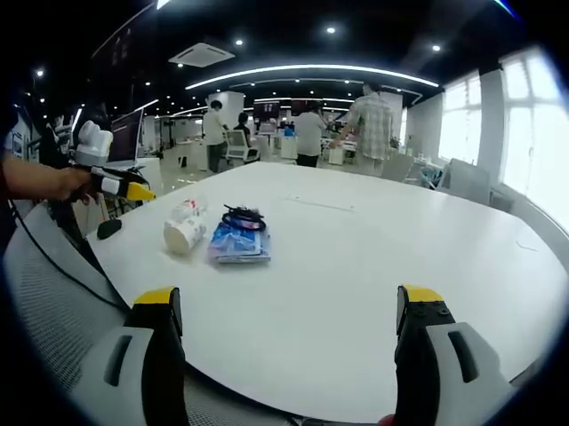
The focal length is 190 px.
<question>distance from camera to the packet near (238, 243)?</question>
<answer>about 13.1in</answer>
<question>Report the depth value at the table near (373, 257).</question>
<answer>about 14.6in</answer>
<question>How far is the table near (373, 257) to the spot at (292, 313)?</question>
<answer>about 8.8in</answer>
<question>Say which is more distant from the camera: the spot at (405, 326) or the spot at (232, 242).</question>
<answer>the spot at (232, 242)</answer>
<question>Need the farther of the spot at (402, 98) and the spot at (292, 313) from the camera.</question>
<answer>the spot at (402, 98)</answer>
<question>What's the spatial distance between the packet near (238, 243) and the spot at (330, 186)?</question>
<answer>about 23.3in</answer>
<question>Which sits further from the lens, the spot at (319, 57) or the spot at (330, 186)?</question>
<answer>the spot at (319, 57)</answer>
